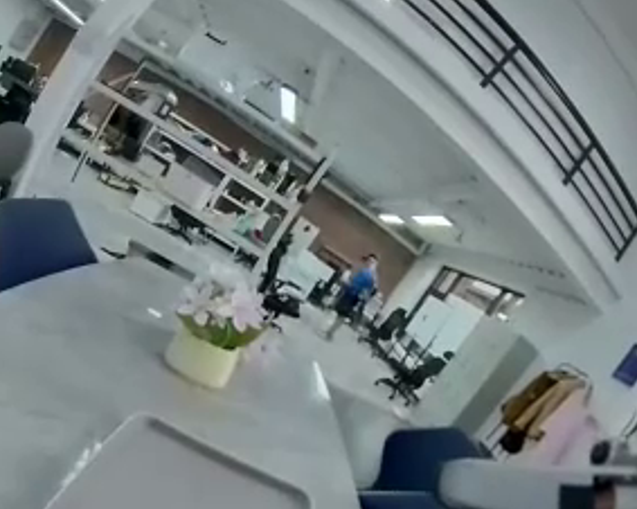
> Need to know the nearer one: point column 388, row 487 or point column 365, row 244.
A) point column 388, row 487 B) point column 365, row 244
A) point column 388, row 487
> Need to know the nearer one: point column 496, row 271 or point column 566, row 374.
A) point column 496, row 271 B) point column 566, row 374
B) point column 566, row 374
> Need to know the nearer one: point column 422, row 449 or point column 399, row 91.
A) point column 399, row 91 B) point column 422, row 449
B) point column 422, row 449
